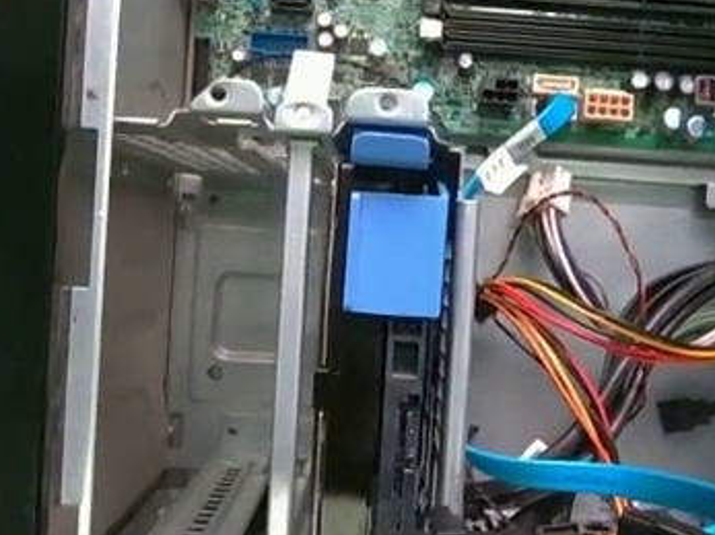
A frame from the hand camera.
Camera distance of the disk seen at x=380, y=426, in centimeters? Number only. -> 18.3
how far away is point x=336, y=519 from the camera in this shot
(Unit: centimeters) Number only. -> 18.3
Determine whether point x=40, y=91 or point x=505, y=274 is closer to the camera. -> point x=40, y=91
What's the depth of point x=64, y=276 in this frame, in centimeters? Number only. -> 16.8
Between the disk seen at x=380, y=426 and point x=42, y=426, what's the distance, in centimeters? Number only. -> 7.0
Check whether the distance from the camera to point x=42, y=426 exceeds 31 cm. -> No.
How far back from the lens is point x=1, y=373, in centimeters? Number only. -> 16.3
